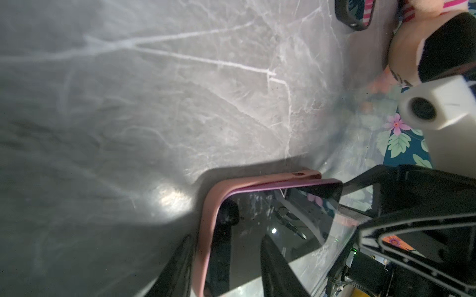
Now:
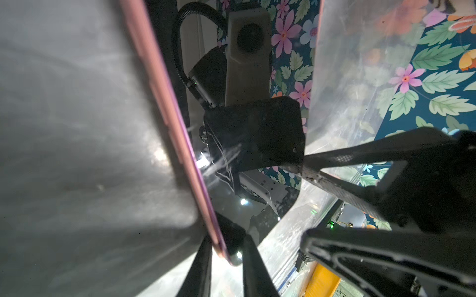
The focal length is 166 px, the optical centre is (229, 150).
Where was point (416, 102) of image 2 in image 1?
[409, 142]
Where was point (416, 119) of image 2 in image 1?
[413, 156]
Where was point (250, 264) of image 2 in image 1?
on the gripper
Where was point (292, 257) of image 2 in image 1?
[323, 279]
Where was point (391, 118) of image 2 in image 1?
[391, 156]
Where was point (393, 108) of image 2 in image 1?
[391, 148]
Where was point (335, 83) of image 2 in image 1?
[343, 127]
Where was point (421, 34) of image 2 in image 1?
[400, 92]
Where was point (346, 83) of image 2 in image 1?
[349, 128]
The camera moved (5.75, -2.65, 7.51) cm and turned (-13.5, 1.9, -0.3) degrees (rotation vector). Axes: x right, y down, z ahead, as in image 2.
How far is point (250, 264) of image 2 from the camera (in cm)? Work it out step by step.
In image 1: it moves with the camera, so can't triangulate
Estimated depth ~ 7.0 cm
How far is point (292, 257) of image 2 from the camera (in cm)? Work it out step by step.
In image 1: (323, 279)
Lens distortion: small, but non-square pixels can throw off triangulation
Estimated depth ~ 29.7 cm
